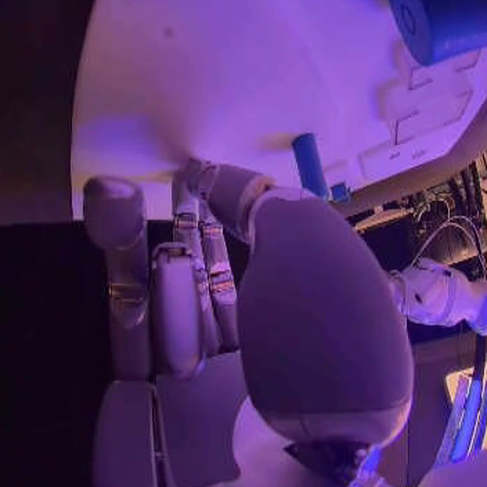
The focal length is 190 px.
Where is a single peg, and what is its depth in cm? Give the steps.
Location: (311, 163)
Edges: (297, 171), (322, 165)
Size in pixels = sqrt((322 - 297)**2 + (171 - 165)**2) = 26 px
Actual size ~ 1.6 cm
Distance from the camera = focal length * actual size / size in pixels = 190 * 1.6 / 26 = 11.7 cm
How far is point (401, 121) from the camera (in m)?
0.093
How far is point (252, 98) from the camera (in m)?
0.092
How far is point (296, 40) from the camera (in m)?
0.063
